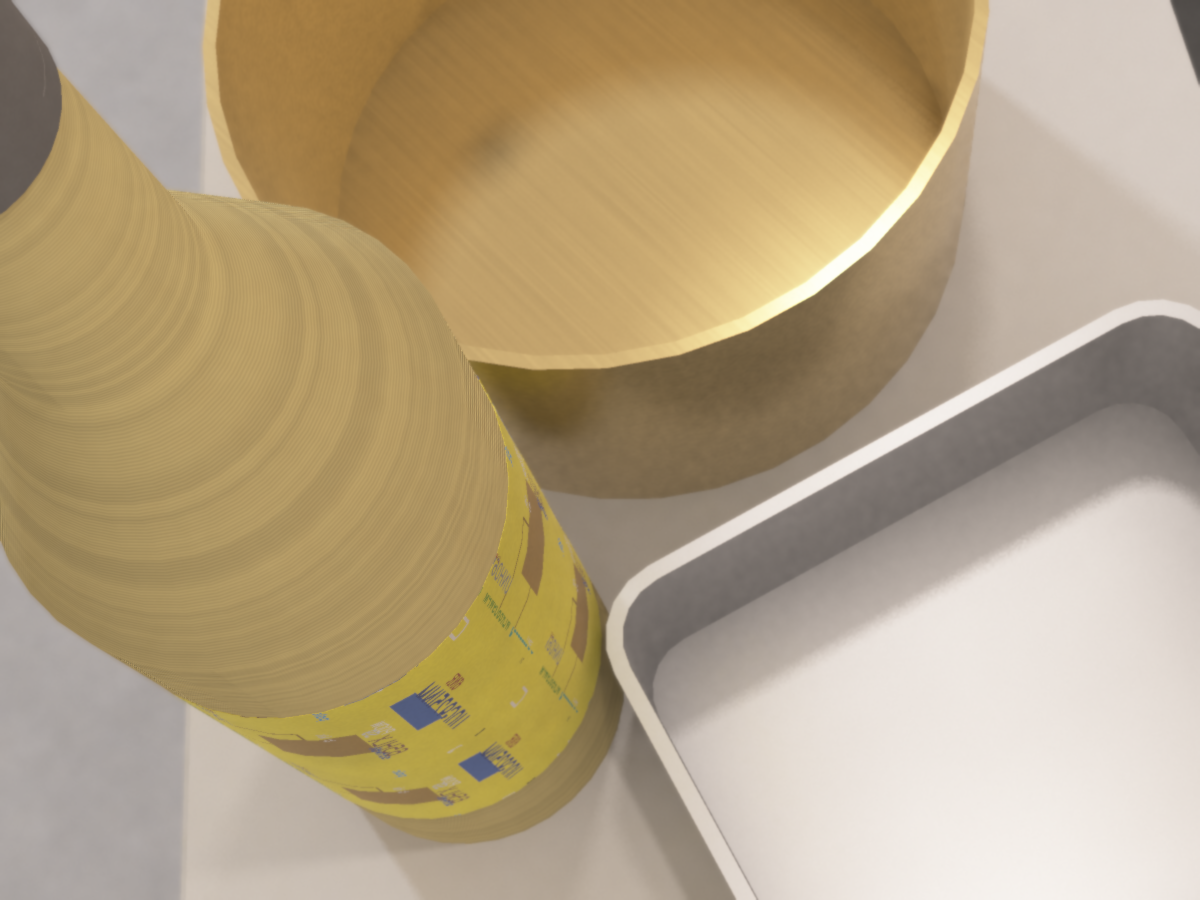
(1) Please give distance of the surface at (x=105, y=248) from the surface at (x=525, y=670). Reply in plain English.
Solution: Around 16.6 cm.
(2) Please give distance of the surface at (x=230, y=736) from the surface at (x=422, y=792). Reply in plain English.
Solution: Around 10.0 cm.
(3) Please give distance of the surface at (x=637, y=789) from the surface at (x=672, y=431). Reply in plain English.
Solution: Around 8.7 cm.
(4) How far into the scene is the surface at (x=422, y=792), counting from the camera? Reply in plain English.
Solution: I'd say 40.0 cm.
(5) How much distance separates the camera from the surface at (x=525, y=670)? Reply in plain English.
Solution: Approximately 37.4 cm.
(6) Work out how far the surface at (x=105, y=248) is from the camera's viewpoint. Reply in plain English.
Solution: About 22.7 cm.
